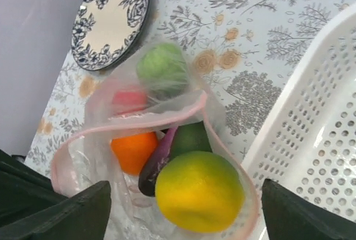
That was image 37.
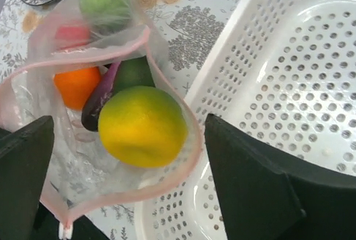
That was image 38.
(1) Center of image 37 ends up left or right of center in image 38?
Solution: left
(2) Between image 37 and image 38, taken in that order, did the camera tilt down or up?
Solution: down
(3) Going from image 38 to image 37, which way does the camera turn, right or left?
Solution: left
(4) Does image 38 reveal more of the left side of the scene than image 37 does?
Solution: no
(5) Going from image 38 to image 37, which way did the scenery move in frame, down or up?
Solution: down
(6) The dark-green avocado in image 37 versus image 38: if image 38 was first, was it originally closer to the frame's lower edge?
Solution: no
